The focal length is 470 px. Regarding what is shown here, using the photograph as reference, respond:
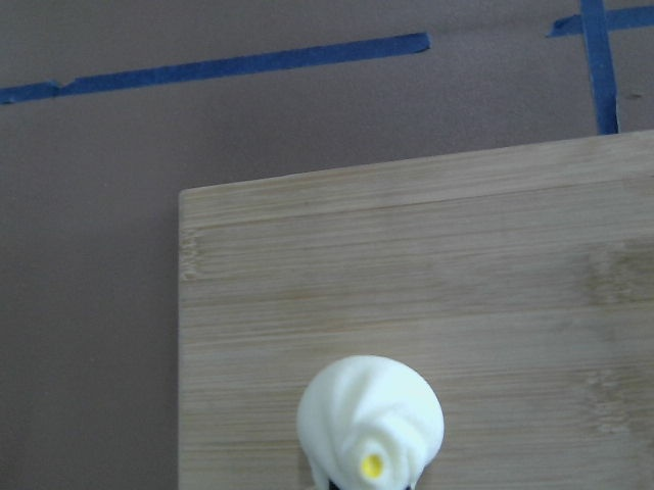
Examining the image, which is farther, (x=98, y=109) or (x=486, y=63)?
(x=98, y=109)

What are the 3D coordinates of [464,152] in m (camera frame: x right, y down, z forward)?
(0.058, -0.039, 0.202)

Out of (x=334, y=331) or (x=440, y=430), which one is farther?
(x=334, y=331)

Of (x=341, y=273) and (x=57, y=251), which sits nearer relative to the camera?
(x=341, y=273)

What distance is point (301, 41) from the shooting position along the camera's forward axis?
0.752 feet

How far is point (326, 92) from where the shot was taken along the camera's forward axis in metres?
0.221

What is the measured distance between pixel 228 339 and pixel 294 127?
101mm

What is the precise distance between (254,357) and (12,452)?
125 millimetres

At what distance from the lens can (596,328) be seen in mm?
173

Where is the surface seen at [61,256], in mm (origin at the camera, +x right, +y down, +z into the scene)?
(-129, 6, 228)

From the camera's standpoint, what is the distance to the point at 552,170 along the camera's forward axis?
18.7cm

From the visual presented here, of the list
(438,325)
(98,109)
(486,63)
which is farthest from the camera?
(98,109)

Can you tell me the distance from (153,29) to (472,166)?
6.97 inches

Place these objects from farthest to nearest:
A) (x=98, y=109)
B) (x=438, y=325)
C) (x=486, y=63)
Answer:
(x=98, y=109) → (x=486, y=63) → (x=438, y=325)

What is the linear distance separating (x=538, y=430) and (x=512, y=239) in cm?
7.1

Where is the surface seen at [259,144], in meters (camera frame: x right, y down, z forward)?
(-0.032, -0.046, 0.221)

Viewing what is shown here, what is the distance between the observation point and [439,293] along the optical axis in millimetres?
186

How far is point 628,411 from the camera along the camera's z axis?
16.5 centimetres

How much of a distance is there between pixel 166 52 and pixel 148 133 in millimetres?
44

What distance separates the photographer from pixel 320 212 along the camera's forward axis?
0.200m

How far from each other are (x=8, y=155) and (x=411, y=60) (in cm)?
21.0

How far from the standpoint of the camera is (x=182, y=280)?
206 mm

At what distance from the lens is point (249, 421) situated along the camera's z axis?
18.8cm
